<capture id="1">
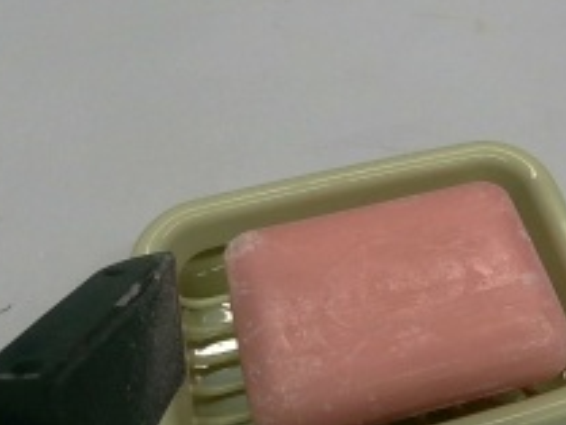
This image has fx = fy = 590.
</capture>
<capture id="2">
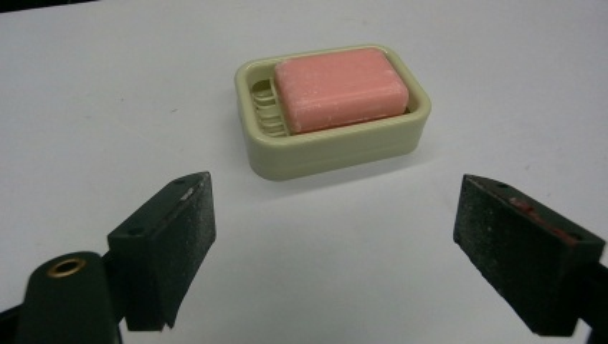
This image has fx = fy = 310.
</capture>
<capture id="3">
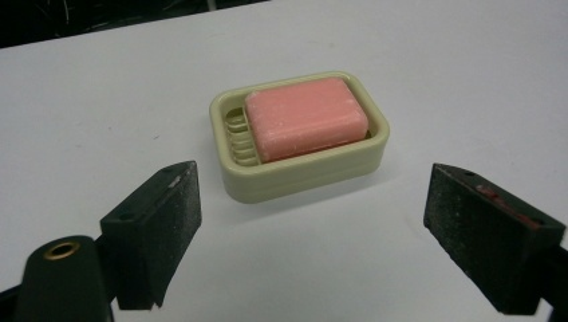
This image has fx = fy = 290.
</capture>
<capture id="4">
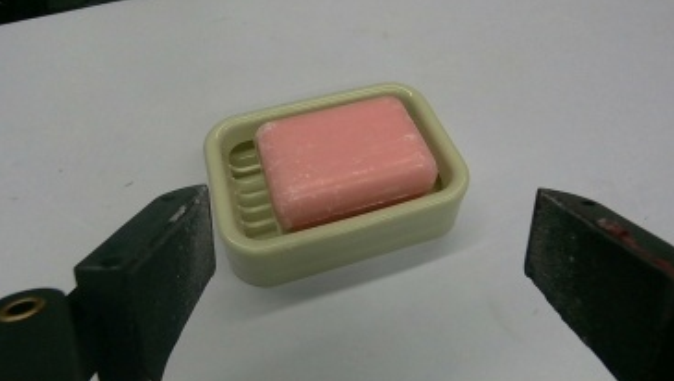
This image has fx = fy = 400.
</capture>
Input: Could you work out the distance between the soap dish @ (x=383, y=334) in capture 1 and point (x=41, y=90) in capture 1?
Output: 7.1 inches.
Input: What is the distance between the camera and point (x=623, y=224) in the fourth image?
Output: 3.0 inches.
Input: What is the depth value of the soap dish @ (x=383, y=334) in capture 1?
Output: 5.1 inches.
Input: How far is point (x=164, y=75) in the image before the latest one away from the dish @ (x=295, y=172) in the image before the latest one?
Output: 7.3 inches.
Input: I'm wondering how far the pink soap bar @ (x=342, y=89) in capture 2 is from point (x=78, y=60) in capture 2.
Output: 9.3 inches.
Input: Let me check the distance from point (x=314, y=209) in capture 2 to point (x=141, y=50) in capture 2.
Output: 8.6 inches.
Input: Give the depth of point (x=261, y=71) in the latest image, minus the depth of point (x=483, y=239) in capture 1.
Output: 5.5 inches.
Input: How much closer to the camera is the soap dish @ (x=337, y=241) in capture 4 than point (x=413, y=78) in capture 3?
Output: 4.3 inches.
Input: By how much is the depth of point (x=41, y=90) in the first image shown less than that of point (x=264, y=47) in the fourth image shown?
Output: 1.8 inches.
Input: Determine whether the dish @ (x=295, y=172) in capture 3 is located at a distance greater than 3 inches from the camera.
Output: Yes.
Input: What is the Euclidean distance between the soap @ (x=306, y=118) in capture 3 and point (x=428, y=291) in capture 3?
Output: 5.1 inches.
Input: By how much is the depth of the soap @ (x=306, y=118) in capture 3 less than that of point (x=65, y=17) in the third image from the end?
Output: 4.3 inches.
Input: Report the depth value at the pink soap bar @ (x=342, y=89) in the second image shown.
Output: 7.4 inches.
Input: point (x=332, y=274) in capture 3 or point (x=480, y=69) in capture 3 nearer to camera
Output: Point (x=332, y=274) in capture 3.
